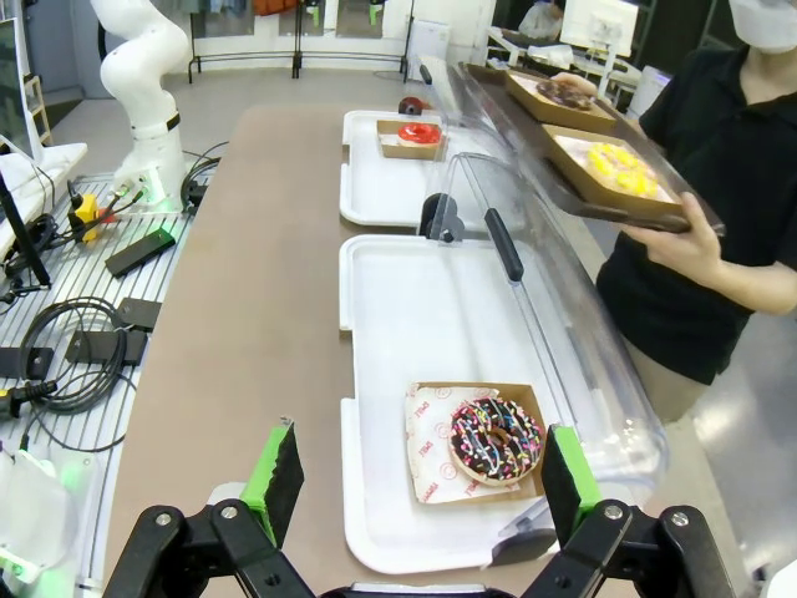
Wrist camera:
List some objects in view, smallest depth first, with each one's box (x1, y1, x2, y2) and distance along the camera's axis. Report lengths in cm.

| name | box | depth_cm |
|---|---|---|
| clear plastic display cover | [430, 153, 669, 505] | 30.5 |
| cardboard food tray | [418, 382, 547, 505] | 40.4 |
| chocolate donut | [450, 397, 542, 486] | 41.5 |
| white plastic tray | [340, 235, 574, 574] | 58.2 |
| white plastic tray | [340, 111, 489, 228] | 77.0 |
| red frosted donut | [397, 123, 441, 145] | 89.8 |
| cardboard food tray | [376, 120, 446, 161] | 94.2 |
| white computer monitor | [560, 0, 639, 57] | 245.0 |

